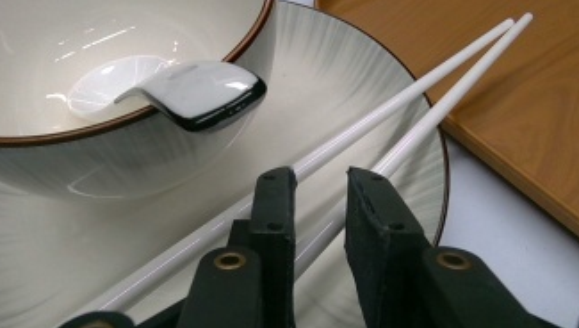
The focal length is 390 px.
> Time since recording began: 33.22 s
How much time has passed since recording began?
33.22 s
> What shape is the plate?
The plate is round.
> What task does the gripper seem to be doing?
It seems to be handling tableware, perhaps reaching for the chopsticks.
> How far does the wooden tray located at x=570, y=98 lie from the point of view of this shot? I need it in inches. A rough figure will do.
7 in
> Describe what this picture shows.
A dark two-fingered gripper is held over a plate with two white chopsticks and a bowl with a spoon in it, next to a brown wooden surface.
